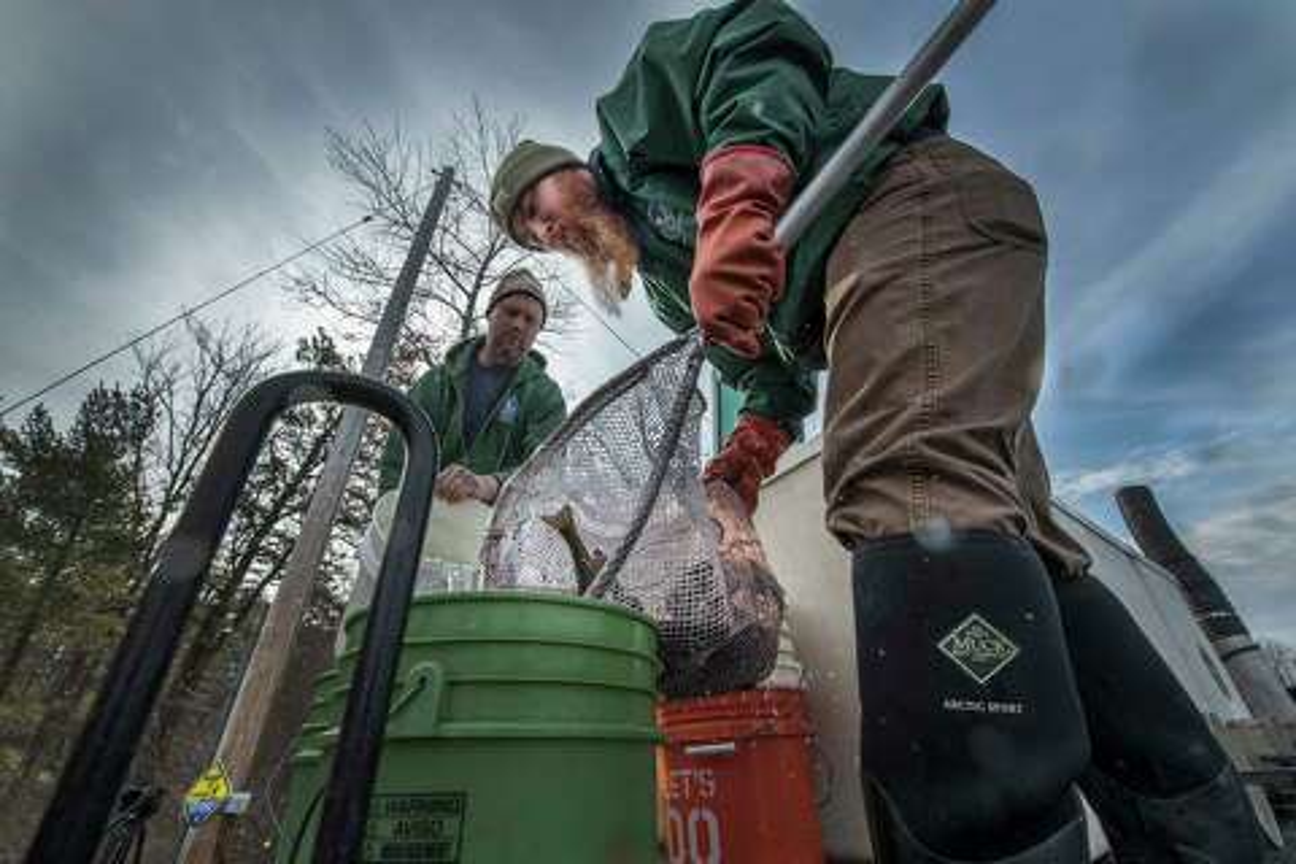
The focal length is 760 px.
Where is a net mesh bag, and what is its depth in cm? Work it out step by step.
Location: (643, 527)
Edge pixels: (573, 411), (743, 687)
Size in the image = sqrt((743 - 573)^2 + (687 - 411)^2) = 324 px
Real size ≈ 49.2 cm
Depth = focal length * real size / size in the image = 760 * 49.2 / 324 = 115.4 cm
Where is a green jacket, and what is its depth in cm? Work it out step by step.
Location: (500, 425)
Edge pixels: (384, 446), (560, 392)
Size in the image = sqrt((560 - 384)^2 + (446 - 392)^2) = 184 px
Real size ≈ 59.8 cm
Depth = focal length * real size / size in the image = 760 * 59.8 / 184 = 247.0 cm
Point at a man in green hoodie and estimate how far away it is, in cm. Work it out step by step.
Location: (487, 398)
Edge pixels: (441, 495), (538, 282)
Size in the image = sqrt((538 - 441)^2 + (495 - 282)^2) = 234 px
Real size ≈ 77.4 cm
Depth = focal length * real size / size in the image = 760 * 77.4 / 234 = 251.4 cm
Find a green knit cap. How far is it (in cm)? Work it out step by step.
Location: (525, 176)
Edge pixels: (492, 214), (552, 144)
Size in the image = sqrt((552 - 492)^2 + (214 - 144)^2) = 92 px
Real size ≈ 17.2 cm
Depth = focal length * real size / size in the image = 760 * 17.2 / 92 = 142.1 cm
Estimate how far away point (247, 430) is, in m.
0.565
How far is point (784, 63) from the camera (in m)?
0.974
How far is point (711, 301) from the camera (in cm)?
93.0
